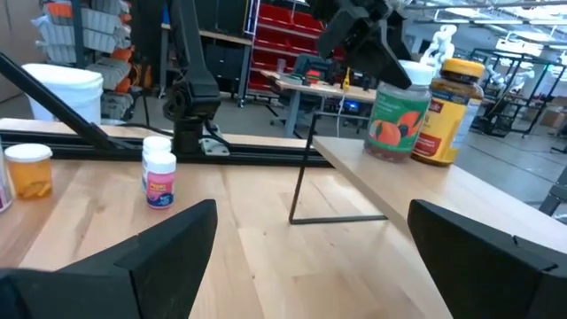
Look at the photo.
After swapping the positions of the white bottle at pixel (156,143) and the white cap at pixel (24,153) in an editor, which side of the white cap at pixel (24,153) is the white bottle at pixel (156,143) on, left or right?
left
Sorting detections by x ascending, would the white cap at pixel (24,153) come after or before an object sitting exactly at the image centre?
before
